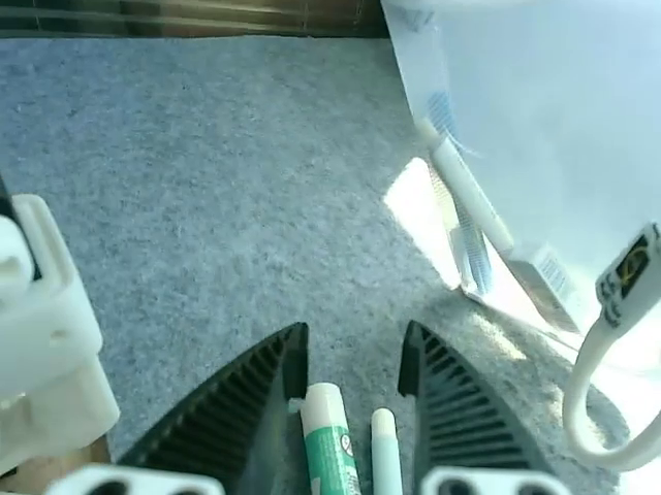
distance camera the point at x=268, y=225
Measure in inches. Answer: 11.6
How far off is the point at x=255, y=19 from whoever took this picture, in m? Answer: 0.525
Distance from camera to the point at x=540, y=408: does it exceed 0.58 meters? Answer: no
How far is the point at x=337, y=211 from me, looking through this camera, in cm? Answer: 31.7
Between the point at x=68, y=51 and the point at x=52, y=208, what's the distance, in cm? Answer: 20.8
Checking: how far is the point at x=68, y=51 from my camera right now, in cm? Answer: 40.1
